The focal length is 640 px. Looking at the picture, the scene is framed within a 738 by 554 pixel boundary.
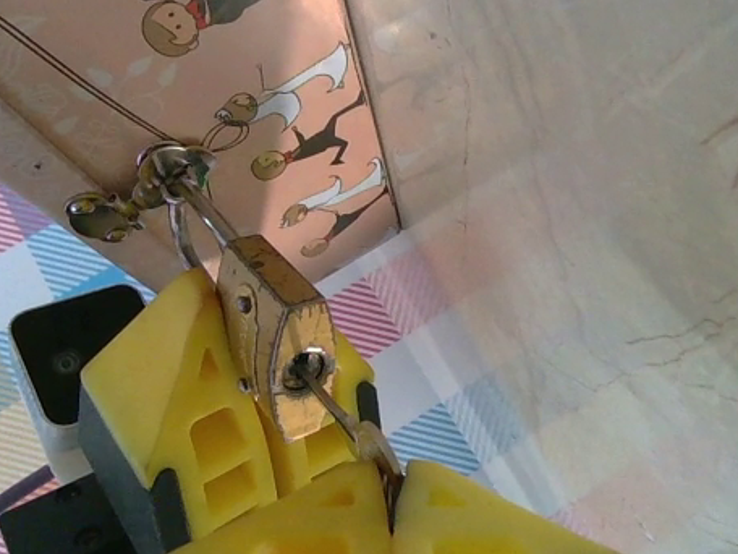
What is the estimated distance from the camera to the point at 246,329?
0.122 meters

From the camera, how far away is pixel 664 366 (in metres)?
0.097

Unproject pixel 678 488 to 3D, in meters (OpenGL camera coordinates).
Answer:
(0.060, -0.041, -0.123)

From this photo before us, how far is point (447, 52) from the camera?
107mm

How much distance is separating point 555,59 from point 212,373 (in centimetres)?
8.7

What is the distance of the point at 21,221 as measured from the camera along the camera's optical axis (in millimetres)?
801

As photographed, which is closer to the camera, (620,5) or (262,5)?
(620,5)

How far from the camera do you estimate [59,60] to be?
4.74 inches

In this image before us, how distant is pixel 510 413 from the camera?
0.273 m

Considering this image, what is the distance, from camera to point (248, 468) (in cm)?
13.4

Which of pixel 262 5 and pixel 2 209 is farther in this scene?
pixel 2 209

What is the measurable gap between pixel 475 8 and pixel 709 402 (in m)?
0.065

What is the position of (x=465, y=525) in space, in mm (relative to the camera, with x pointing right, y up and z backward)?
(11, -28, -73)

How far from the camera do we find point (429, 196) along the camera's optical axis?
18.2cm

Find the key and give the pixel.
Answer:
(350,420)

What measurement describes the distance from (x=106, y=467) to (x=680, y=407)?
0.375ft

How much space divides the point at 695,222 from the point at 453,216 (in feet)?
0.329

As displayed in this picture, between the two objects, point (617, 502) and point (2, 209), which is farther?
point (2, 209)
